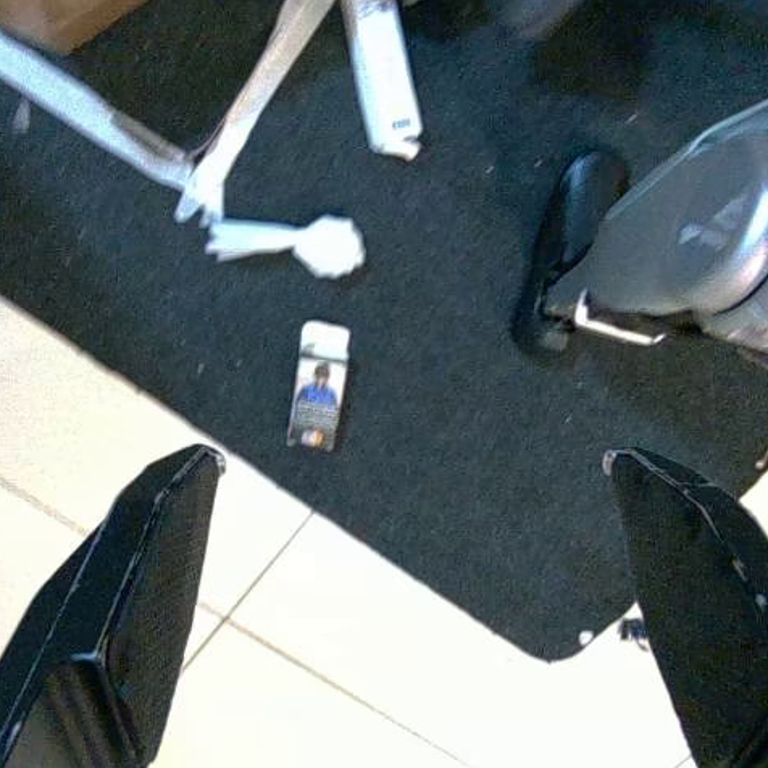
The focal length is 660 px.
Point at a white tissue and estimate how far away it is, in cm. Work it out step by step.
Position in the image: (328, 247)
Edges: (210, 227), (363, 252)
Size in pixels = sqrt((363 - 210)^2 + (252 - 227)^2) = 155 px
Actual size: about 14.6 cm
Distance = focal length * actual size / size in pixels = 660 * 14.6 / 155 = 62.2 cm
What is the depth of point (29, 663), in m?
0.065
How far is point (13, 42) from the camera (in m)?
0.564
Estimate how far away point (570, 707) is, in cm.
80.1
